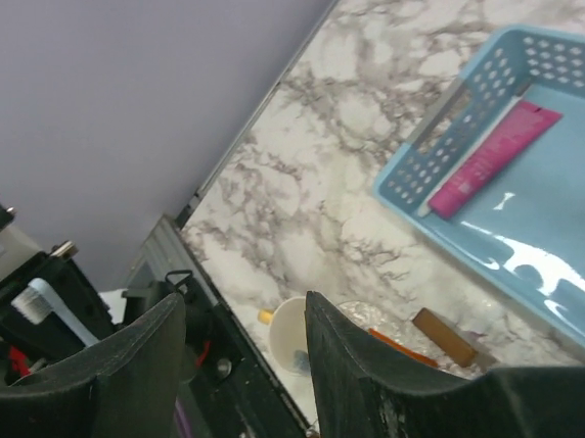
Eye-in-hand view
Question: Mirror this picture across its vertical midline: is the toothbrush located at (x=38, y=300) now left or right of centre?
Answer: Right.

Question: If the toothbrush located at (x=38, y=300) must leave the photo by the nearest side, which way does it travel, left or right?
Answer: Left.

